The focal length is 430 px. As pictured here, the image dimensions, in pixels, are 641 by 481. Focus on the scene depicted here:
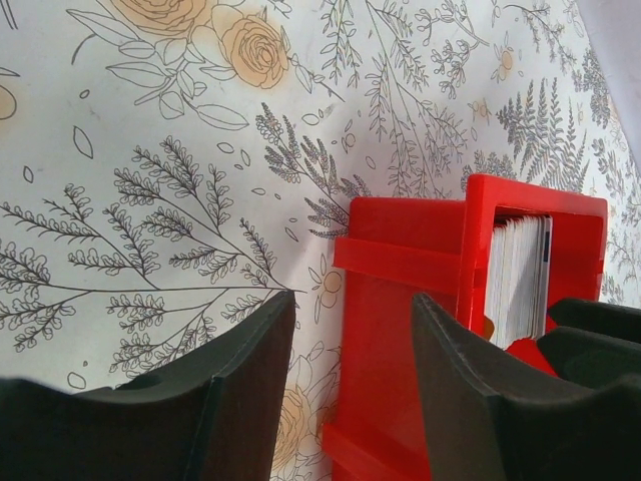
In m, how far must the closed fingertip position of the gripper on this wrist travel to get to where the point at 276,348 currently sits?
0.039

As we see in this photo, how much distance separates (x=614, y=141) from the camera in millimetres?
400

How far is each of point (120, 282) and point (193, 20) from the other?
9.5cm

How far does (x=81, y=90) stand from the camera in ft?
0.457

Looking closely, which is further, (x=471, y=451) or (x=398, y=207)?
(x=398, y=207)

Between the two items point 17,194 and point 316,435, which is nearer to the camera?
point 17,194

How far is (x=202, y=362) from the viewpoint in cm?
8.7

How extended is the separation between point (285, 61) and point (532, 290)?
0.456 feet

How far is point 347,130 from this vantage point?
201mm

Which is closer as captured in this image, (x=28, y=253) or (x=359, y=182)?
(x=28, y=253)

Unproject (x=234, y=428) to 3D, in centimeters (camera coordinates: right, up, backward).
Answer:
(-1.5, -3.4, -8.0)

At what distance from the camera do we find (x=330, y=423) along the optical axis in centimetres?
20.9

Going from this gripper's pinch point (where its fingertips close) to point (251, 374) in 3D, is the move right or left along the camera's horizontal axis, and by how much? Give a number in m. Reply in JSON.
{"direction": "left", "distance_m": 0.026}

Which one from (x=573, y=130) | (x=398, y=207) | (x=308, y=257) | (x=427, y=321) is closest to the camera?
(x=427, y=321)

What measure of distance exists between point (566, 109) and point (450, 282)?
269mm

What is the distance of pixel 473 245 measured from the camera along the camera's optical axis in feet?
0.456

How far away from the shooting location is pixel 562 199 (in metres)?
0.176

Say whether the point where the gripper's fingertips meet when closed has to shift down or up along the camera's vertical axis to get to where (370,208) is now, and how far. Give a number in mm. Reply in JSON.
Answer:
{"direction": "up", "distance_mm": 34}

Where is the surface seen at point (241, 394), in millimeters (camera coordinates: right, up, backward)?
(-15, -30, -84)

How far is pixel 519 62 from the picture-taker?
283mm

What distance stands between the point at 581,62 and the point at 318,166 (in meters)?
0.285

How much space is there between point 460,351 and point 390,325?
0.093m

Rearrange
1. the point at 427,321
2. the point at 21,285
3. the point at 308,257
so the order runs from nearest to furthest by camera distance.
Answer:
1. the point at 427,321
2. the point at 21,285
3. the point at 308,257

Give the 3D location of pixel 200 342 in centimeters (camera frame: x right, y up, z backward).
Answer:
(-4.6, -3.9, -17.0)

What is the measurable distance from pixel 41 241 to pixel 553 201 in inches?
7.25

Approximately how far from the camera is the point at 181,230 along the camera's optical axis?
0.529 feet

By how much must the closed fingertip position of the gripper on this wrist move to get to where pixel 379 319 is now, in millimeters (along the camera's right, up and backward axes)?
(14, -14, -39)
